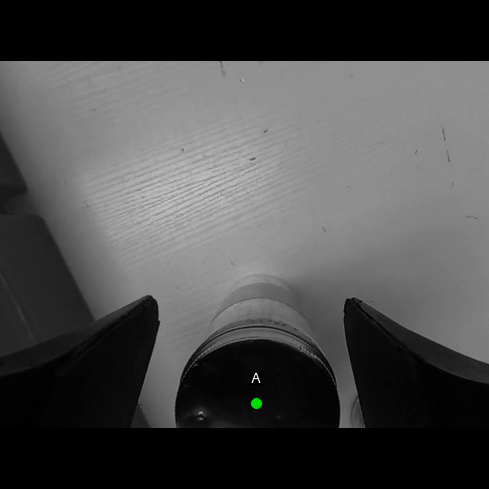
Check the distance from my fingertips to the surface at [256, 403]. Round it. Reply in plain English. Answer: About 5 centimeters straight-line.
